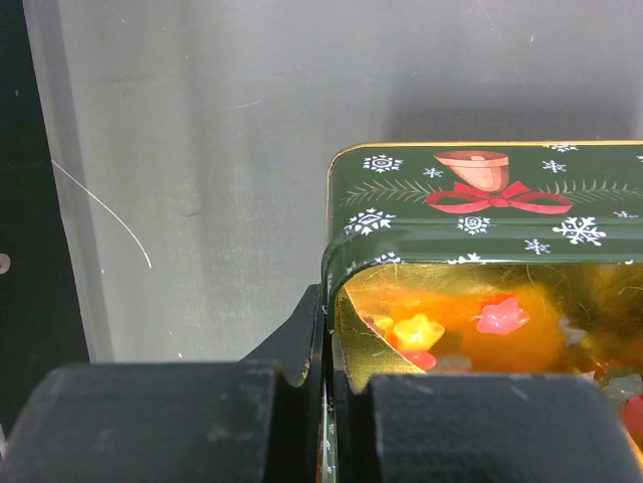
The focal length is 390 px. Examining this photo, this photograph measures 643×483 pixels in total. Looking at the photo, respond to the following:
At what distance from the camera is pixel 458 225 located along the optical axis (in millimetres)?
95

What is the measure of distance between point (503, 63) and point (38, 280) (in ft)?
0.755

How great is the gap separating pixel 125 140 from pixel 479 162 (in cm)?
16.7

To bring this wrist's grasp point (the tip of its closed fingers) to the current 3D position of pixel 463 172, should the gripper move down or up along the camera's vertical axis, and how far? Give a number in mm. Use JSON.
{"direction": "up", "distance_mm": 39}

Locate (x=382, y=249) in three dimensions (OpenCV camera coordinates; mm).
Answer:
(13, 2, 92)

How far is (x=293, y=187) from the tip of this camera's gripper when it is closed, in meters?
0.071

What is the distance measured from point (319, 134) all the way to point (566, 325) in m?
0.139

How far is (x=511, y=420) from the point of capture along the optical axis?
3.1 centimetres

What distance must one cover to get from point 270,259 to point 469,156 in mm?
123

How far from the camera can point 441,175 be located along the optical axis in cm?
11.2

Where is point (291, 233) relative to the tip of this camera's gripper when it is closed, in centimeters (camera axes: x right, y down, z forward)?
(-1.9, -2.3, 5.8)

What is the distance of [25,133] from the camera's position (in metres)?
0.159

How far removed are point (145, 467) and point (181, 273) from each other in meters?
0.197

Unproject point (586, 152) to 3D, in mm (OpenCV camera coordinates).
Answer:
(79, -27, 118)

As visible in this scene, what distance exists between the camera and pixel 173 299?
220 mm

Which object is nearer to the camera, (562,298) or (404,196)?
(404,196)

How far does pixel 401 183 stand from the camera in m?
0.110

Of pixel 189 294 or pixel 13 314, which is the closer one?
pixel 13 314

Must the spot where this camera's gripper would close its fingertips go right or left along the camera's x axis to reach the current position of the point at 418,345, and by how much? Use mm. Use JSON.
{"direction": "right", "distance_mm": 38}

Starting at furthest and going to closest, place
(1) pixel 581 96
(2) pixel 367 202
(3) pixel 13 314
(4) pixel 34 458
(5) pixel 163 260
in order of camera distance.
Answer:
(5) pixel 163 260
(1) pixel 581 96
(3) pixel 13 314
(2) pixel 367 202
(4) pixel 34 458

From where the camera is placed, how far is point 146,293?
0.219 meters

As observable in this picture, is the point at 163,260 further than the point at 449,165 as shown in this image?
Yes

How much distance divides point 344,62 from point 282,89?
1.22 inches

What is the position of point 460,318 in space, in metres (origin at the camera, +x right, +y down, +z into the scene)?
(0.056, 0.032, 0.163)

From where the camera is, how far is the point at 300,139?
19.2cm

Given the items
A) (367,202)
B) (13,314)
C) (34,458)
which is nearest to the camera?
(34,458)

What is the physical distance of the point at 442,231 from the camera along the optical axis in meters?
0.093
